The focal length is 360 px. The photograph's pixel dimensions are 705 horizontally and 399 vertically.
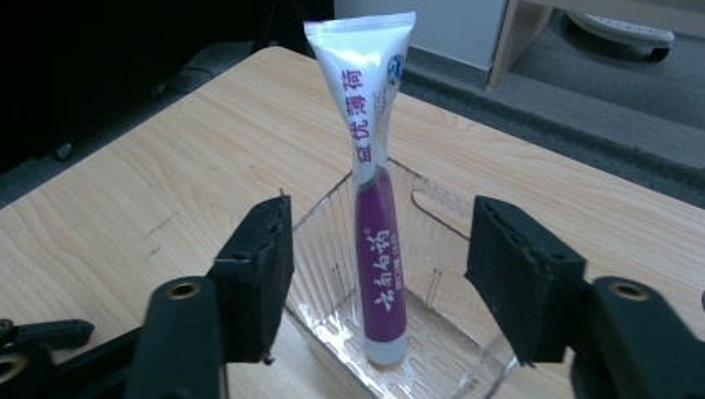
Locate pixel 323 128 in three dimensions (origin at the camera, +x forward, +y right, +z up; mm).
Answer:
(390, -31, 76)

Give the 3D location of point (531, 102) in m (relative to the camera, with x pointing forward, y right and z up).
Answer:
(1.291, 0.644, 0.348)

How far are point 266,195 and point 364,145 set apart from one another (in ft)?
0.668

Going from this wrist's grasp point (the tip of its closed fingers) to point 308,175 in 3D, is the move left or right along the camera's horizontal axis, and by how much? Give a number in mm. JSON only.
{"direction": "left", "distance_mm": 51}

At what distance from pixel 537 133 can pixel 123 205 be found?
3.984 feet

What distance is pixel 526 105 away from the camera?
4.216 feet

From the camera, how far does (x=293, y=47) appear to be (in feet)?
4.849

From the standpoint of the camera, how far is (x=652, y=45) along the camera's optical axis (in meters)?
1.343

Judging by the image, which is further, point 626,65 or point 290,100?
point 626,65

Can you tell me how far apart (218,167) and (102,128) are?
135.5 centimetres

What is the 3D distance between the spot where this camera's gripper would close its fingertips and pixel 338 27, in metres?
0.085

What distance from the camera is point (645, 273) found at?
10.36 inches

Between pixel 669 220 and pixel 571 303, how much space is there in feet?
1.016

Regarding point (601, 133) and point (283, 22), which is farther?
point (283, 22)

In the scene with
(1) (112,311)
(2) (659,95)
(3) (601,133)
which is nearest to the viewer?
(1) (112,311)

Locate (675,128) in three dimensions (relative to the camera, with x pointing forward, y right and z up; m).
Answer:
(1.161, 1.048, 0.227)

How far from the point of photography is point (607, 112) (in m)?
1.234

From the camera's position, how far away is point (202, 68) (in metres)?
1.603

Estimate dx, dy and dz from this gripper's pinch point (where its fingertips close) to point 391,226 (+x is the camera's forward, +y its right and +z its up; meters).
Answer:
(0.066, 0.011, -0.007)

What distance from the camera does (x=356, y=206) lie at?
17.3 centimetres

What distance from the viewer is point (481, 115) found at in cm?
127.4

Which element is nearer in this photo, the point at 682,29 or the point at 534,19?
the point at 682,29

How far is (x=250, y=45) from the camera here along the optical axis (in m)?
1.689

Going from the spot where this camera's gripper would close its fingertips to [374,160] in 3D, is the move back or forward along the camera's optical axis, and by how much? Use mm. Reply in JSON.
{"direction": "forward", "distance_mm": 45}

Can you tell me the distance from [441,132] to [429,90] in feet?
3.550

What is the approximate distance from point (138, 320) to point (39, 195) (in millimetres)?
198

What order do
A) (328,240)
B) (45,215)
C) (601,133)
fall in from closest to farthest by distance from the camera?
(328,240)
(45,215)
(601,133)
